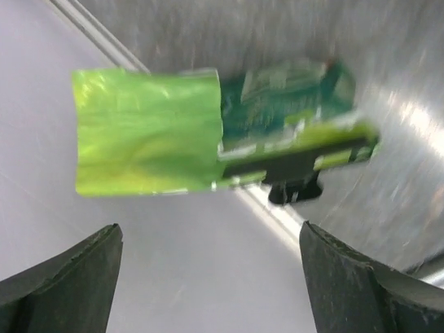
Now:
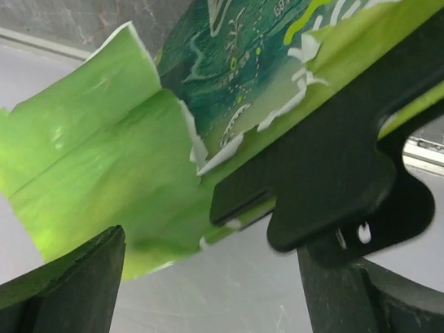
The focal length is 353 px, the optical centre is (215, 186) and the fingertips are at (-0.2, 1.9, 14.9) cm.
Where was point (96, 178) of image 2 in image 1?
[149, 133]
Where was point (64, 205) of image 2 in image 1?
[117, 137]
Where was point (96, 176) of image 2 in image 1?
[150, 131]
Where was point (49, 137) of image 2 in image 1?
[140, 98]
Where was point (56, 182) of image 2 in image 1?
[120, 122]
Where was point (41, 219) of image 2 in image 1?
[95, 138]
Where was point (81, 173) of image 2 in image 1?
[141, 125]
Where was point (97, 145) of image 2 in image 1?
[160, 116]
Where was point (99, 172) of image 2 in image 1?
[153, 130]
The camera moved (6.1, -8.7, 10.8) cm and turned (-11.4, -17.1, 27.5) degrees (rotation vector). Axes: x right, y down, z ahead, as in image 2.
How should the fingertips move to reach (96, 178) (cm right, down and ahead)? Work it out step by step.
Match in image 1: (149, 133)
Lens distortion: small
With the camera's turn undone = (149, 133) rotated by (11.4, 17.1, -27.5) degrees = (217, 75)
Parallax in x = 217 − 96 = 121 px
Pixels from centre = 217 − 215 = 2 px
Depth = (focal length × move right − pixels from centre × move ahead) ÷ parallax = (353 × 6.1 − 2 × 10.8) ÷ 121 = (2153.3 − 21.6) ÷ 121 = 2131.7 ÷ 121 = 17.6 cm
Right of the camera = (x − centre x) × depth ÷ focal length = (96 − 215) × 17.6 ÷ 353 = -5.9 cm
Down from the camera = (y − centre y) × depth ÷ focal length = (178 − 186) × 17.6 ÷ 353 = -0.4 cm
From the fingertips = (right, down, depth) − fingertips = (-5.9, -0.4, 17.6) − (-0.2, 1.9, 14.9) = (-5.7, -2.3, 2.7) cm
Between the fingers? no
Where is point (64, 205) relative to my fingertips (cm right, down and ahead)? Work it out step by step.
Match in image 1: (117, 137)
Lens distortion: small
With the camera's turn undone = (117, 137) rotated by (11.4, 17.1, -27.5) degrees = (192, 95)
Parallax in x = 192 − 64 = 128 px
Pixels from centre = 192 − 215 = -23 px
Depth = (focal length × move right − pixels from centre × move ahead) ÷ parallax = (353 × 6.1 − (-23) × 10.8) ÷ 128 = (2153.3 − (-248.4)) ÷ 128 = 2401.7 ÷ 128 = 18.8 cm
Right of the camera = (x − centre x) × depth ÷ focal length = (64 − 215) × 18.8 ÷ 353 = -8.0 cm
Down from the camera = (y − centre y) × depth ÷ focal length = (205 − 186) × 18.8 ÷ 353 = 1.0 cm
From the fingertips = (right, down, depth) − fingertips = (-8.0, 1.0, 18.8) − (-0.2, 1.9, 14.9) = (-7.8, -0.9, 3.9) cm
Between the fingers? no
